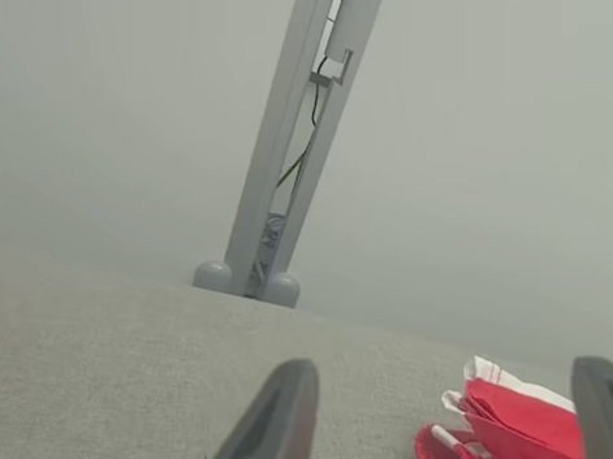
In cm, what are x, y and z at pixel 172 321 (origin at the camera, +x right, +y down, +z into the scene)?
(-7.7, 5.5, 40.3)

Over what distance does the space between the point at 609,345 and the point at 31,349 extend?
729 millimetres

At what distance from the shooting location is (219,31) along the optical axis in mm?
641

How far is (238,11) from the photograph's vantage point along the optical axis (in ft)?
2.080

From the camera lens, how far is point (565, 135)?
698 mm

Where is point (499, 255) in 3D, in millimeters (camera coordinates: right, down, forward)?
(230, 30, 763)

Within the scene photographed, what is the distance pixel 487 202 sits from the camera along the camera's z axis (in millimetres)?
731

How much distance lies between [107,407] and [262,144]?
414 millimetres

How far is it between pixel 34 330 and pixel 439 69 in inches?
18.24

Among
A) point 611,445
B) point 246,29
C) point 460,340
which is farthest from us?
point 460,340

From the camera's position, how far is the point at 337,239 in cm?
75.0

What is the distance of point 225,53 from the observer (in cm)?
65.0

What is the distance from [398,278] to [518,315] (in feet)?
0.560

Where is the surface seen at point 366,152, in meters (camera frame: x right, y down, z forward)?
(0.064, -0.082, 0.707)

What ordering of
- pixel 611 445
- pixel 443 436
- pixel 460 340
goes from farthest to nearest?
pixel 460 340 → pixel 443 436 → pixel 611 445

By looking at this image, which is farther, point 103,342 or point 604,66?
point 604,66

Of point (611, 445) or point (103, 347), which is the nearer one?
point (611, 445)

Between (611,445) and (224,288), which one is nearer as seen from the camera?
(611,445)

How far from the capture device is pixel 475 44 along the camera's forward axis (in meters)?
0.657

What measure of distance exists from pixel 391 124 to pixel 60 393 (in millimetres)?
463

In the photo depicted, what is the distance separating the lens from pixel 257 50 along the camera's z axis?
25.56 inches

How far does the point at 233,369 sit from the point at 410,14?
16.60 inches

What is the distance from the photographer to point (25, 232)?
72.3cm
